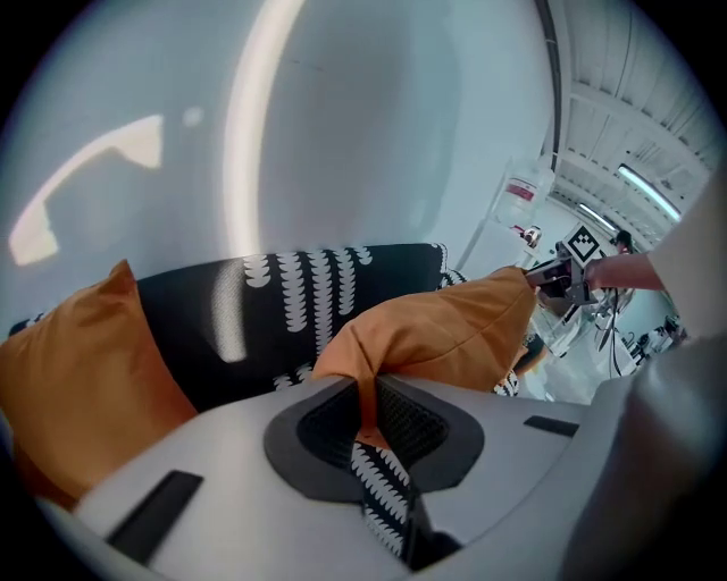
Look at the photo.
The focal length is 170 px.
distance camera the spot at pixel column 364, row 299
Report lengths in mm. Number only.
505
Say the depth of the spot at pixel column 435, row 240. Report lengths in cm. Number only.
74.6
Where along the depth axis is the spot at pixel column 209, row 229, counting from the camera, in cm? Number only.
23.9
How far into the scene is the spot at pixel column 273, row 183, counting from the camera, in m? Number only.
0.266
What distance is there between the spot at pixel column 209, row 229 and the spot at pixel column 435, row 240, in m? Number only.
0.804
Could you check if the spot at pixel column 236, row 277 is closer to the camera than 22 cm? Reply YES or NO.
NO.
